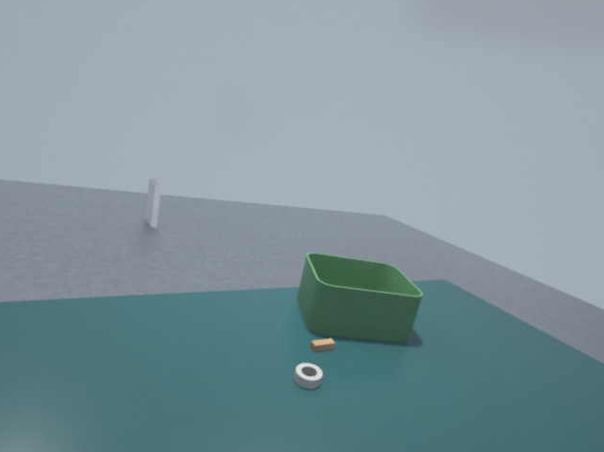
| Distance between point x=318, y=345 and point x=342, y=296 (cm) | 13cm |
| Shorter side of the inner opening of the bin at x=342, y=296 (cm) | 23cm |
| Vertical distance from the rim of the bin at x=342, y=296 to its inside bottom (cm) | 13cm |
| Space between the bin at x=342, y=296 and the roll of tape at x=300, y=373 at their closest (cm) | 16cm |
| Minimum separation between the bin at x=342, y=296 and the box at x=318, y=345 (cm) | 4cm |
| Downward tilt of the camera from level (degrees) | 14° |
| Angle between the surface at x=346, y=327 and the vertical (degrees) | 0° |
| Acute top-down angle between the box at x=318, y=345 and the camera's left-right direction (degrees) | 28° |
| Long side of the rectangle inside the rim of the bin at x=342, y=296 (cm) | 28cm |
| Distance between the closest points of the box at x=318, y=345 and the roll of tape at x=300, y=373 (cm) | 8cm |
